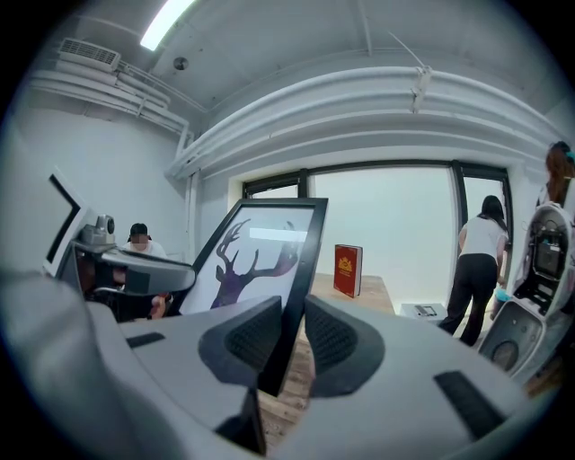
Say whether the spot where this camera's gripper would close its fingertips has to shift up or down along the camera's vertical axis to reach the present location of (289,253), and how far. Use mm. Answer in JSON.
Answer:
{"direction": "up", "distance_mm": 29}

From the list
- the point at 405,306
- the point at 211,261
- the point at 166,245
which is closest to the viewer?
the point at 211,261

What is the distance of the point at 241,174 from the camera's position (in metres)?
1.53

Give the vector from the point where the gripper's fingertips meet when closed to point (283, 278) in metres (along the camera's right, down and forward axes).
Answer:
(-0.001, -0.007, 0.015)

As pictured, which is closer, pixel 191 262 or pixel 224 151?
pixel 224 151

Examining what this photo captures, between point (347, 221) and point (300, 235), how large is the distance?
133.9 cm

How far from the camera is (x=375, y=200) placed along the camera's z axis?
4.007 ft

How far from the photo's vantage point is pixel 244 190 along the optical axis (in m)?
1.82

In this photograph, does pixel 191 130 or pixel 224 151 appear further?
pixel 191 130

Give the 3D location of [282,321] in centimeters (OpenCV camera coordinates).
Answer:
(-0.8, 7.9, 10.3)

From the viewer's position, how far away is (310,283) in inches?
4.51

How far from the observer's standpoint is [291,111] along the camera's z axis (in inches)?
33.45

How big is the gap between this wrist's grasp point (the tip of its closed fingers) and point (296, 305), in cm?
1.7

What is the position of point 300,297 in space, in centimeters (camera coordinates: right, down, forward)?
(0.7, 6.0, 11.0)

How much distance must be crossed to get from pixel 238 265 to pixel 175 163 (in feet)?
6.99

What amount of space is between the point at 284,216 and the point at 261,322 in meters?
0.11

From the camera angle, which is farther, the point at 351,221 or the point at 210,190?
the point at 210,190

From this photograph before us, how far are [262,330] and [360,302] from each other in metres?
0.69

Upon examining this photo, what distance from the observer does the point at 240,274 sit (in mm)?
132

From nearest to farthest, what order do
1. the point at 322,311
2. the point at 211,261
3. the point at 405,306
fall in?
the point at 322,311, the point at 211,261, the point at 405,306

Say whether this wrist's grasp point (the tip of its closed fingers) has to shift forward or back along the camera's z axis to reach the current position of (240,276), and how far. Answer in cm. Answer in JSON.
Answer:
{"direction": "forward", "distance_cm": 2.4}

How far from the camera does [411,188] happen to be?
106.0 cm

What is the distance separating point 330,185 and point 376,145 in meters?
0.62

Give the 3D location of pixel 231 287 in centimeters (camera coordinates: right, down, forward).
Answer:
(-6.3, 6.0, 12.7)

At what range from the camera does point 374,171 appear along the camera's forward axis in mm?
1210

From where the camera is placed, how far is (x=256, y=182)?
1.75m

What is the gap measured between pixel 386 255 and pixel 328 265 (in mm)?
619
